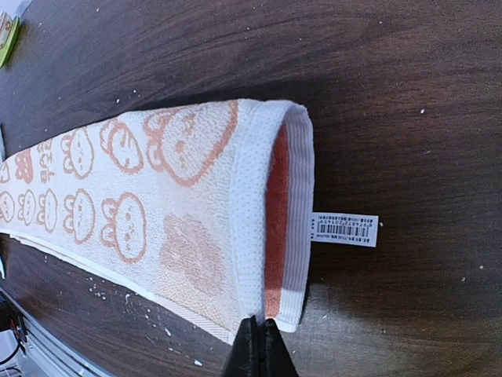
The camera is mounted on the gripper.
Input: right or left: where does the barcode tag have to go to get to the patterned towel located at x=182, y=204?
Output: Left.
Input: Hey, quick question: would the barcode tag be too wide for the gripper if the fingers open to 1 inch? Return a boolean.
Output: False
